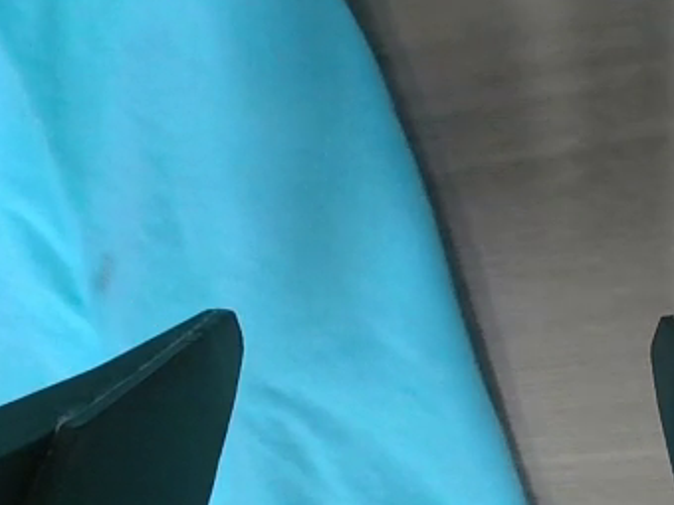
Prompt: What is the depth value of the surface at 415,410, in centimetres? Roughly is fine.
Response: 21 centimetres

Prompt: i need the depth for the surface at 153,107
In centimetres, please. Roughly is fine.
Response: 20 centimetres

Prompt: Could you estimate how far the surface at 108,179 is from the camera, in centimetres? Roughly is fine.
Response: 22 centimetres

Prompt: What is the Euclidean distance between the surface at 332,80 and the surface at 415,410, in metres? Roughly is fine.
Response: 0.09 metres

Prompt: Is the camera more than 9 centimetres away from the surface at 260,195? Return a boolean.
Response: true

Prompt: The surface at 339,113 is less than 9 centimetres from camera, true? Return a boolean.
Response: false

